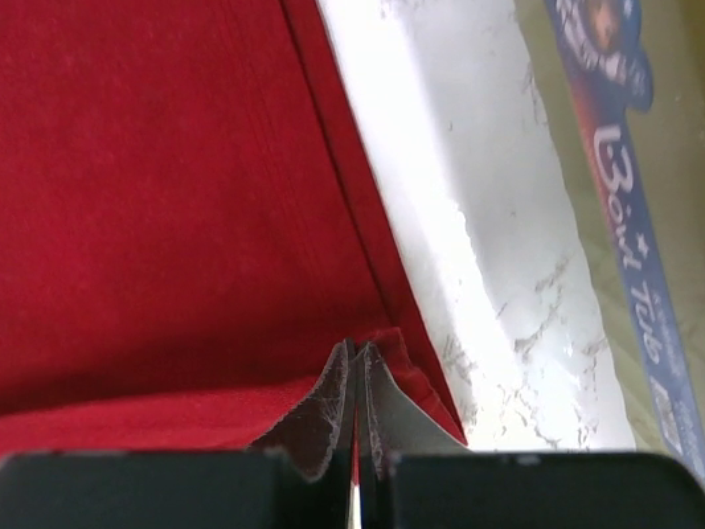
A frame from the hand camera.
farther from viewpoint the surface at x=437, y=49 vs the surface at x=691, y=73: the surface at x=437, y=49
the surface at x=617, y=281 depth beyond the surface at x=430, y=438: 5.1 cm
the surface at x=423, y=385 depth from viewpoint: 20.0 cm
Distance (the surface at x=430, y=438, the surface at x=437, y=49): 14.5 cm
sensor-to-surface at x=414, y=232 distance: 19.5 cm
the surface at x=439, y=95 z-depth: 18.5 cm
